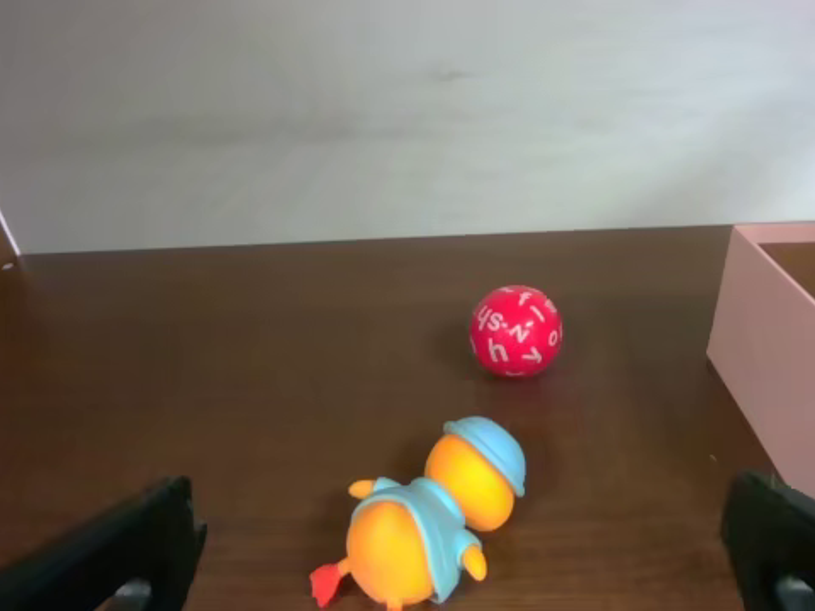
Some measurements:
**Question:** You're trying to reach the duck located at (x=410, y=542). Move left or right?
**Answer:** To bring the tool in line with the duck located at (x=410, y=542), nudge it left.

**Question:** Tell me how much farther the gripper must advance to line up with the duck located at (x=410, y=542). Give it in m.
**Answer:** The approach depth from the fingertips to the duck located at (x=410, y=542) is about 0.098 metres.

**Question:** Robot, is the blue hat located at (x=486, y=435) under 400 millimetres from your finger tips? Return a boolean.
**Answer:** True

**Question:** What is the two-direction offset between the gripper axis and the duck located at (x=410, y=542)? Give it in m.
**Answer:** The alignment correction needed for the duck located at (x=410, y=542) in the gripper's own frame is 0.024 metres left and 0.124 metres down.

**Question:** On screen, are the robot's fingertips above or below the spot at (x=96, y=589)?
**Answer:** In the picture, the robot's fingertips are above the spot at (x=96, y=589).

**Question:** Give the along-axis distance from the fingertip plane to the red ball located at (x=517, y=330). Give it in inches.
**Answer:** For the fingertips to be even with the red ball located at (x=517, y=330), the arm must advance 10.0 inches.

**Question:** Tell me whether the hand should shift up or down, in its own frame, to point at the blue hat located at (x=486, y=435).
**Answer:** To aim directly at the blue hat located at (x=486, y=435), the end effector must shift, in its own frame, down.

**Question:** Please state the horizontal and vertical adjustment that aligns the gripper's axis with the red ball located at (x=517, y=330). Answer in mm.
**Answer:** The in-plane displacement from the gripper axis to the red ball located at (x=517, y=330) amounts to 34 millimetres right and 104 millimetres down.

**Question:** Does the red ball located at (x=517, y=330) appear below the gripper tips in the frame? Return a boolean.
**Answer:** False.

